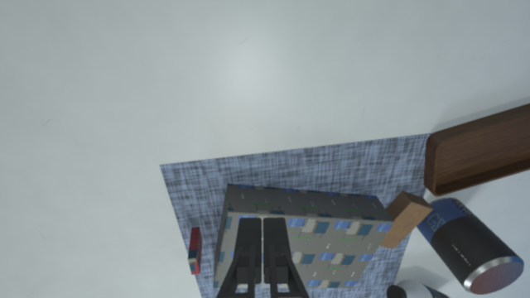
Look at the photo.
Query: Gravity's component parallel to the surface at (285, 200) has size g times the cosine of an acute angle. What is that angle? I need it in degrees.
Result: Approx. 0°
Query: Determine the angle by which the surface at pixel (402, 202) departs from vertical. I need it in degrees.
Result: Approx. 0°
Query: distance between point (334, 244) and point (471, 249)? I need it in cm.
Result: Approx. 17 cm
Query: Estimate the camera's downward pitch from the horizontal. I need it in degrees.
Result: Approx. 57°
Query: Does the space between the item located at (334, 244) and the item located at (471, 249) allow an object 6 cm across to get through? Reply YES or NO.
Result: YES
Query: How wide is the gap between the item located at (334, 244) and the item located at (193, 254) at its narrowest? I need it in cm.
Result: Approx. 2 cm
